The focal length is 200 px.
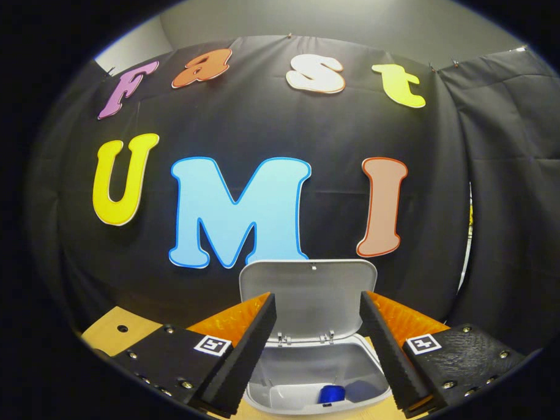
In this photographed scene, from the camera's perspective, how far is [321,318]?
260 mm

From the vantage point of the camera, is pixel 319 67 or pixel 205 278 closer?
pixel 205 278

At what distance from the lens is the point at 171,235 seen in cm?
42.8

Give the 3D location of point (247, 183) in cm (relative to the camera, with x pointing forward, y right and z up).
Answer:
(43.3, -7.5, 6.8)

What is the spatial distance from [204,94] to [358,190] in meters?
0.55

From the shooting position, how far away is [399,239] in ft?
1.58

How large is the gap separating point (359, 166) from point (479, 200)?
1.461 ft

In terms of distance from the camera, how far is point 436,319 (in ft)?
1.47

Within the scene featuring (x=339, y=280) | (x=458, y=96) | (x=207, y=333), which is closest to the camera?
(x=207, y=333)

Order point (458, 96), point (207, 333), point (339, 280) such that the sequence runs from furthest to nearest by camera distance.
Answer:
1. point (458, 96)
2. point (339, 280)
3. point (207, 333)

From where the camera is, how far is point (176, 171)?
42.8 cm

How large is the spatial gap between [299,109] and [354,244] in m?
0.44

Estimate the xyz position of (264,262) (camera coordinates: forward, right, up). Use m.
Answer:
(0.225, -0.021, -0.071)

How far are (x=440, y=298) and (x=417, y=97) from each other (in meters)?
0.87

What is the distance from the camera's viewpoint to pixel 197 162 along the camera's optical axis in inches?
16.97

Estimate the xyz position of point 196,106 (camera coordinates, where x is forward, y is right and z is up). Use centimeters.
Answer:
(45.0, -25.7, 32.8)

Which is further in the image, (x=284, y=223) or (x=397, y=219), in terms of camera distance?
(x=397, y=219)

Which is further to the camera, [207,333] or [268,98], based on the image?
[268,98]

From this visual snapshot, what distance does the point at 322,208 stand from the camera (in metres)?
0.44

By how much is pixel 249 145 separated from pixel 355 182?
0.28 meters

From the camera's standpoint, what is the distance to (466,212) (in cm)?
42.6

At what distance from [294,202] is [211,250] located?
231mm

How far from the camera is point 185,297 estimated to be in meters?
0.44
